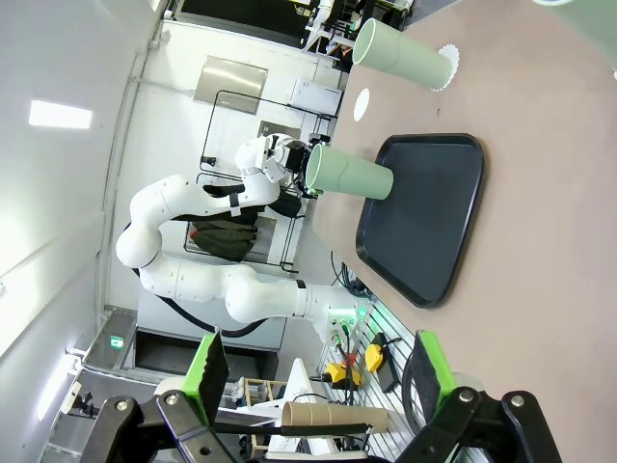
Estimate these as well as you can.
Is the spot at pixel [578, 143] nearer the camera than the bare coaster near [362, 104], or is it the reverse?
The spot at pixel [578, 143].
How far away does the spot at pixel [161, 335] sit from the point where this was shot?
431.8 centimetres.
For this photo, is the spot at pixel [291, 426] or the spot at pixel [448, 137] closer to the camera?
The spot at pixel [448, 137].
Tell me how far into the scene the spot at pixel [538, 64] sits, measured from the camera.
33.4 centimetres.
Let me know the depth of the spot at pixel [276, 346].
460.8 centimetres.
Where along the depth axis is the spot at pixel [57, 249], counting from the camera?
265.3 centimetres.
